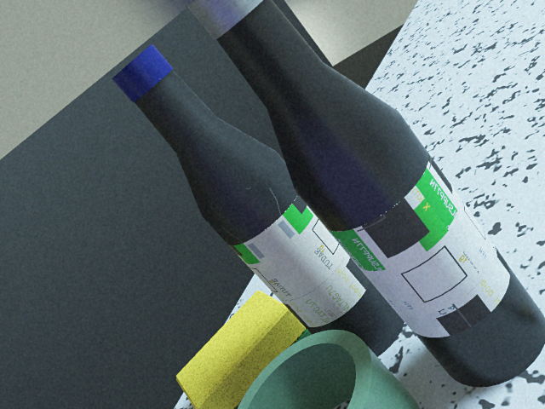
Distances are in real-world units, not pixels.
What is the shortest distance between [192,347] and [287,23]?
66.3 cm

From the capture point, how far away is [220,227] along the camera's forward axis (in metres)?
0.326

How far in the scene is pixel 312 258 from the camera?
12.95 inches

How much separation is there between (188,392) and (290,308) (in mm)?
122

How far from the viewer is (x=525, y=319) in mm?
274

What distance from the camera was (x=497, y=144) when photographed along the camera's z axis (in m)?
0.456

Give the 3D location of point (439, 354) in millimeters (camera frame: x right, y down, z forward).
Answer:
(85, 76, 285)

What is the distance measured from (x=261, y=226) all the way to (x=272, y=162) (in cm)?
3.7

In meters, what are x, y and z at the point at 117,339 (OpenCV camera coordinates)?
(-0.207, 0.180, 0.743)

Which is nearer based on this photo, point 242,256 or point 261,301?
point 242,256

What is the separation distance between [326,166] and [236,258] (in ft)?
2.284

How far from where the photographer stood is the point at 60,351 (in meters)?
0.690

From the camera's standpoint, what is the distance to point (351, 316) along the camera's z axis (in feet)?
1.128

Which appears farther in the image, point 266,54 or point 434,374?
point 434,374

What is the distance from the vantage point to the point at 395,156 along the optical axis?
236mm

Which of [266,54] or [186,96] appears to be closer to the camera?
[266,54]

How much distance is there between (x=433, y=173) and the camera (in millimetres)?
249

